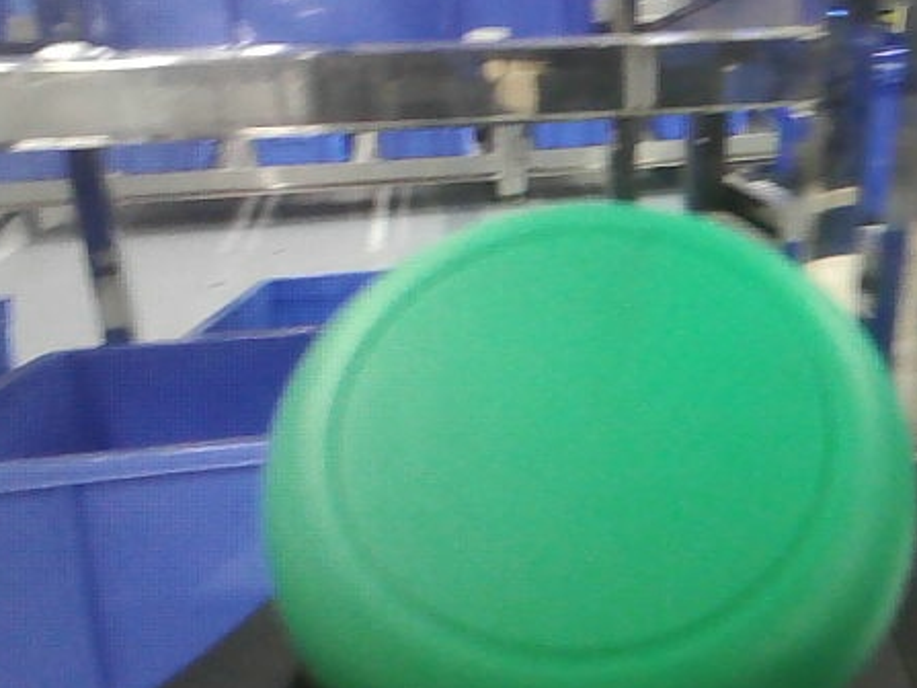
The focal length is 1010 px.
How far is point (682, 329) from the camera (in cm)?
7.8
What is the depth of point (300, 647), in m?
0.072
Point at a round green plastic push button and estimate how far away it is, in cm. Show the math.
Location: (595, 500)
Endpoints: (266, 521), (915, 483)
Apparent size = sqrt((915 - 266)**2 + (521 - 483)**2) = 650 px
Actual size ~ 4.7 cm
Distance = focal length * actual size / apparent size = 1010 * 4.7 / 650 = 7.3 cm
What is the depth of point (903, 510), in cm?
7.3
